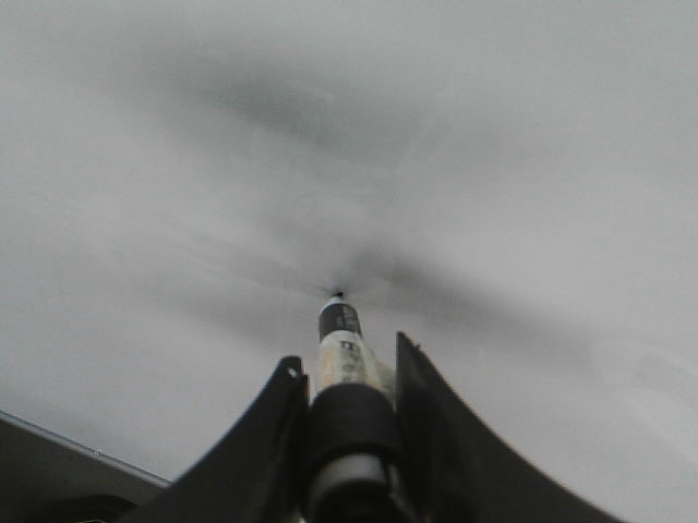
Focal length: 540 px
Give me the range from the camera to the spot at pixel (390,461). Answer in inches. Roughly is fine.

3 in.

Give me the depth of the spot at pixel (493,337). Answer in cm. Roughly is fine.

21 cm.

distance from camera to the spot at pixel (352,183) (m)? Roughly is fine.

0.19 m.

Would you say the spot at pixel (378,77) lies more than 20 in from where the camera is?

No.

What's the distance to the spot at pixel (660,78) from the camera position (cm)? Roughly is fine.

17 cm.

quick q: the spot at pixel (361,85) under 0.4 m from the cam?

Yes.

